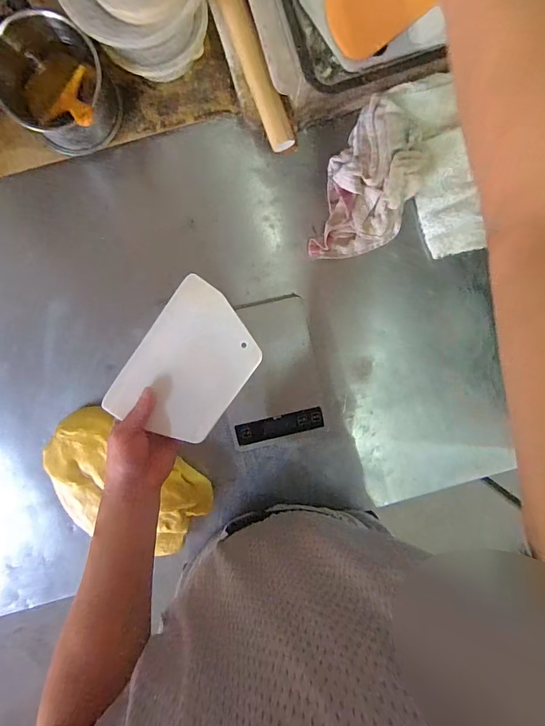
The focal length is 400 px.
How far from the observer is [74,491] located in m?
0.630

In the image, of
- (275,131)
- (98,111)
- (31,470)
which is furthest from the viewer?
(31,470)

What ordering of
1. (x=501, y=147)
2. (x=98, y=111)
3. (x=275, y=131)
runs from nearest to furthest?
(x=501, y=147) → (x=275, y=131) → (x=98, y=111)

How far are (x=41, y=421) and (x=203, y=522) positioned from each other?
324 mm

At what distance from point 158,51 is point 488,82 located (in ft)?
1.408

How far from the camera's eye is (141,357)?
47.1 centimetres

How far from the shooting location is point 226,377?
0.478 meters

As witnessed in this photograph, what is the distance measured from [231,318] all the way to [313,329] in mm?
214

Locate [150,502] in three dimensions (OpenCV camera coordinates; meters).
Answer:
(-0.144, 0.165, 0.470)

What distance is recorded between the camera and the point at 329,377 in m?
0.666

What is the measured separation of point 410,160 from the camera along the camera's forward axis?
58.8cm

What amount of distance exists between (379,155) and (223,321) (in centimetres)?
33.6

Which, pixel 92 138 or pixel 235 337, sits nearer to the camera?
pixel 235 337

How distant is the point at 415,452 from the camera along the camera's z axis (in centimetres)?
71.0

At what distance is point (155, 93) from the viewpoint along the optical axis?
58.6cm

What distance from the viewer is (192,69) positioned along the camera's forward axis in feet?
1.937

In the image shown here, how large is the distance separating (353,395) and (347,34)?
1.599 ft

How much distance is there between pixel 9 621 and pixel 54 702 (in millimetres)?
1993

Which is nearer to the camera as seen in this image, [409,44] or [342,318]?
[409,44]

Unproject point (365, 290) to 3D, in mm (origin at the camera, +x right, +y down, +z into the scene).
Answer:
(153, -119, 654)

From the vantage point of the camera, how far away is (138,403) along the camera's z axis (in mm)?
465

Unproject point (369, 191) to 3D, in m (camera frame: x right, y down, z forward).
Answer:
(0.143, -0.253, 0.588)

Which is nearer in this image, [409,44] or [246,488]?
[409,44]
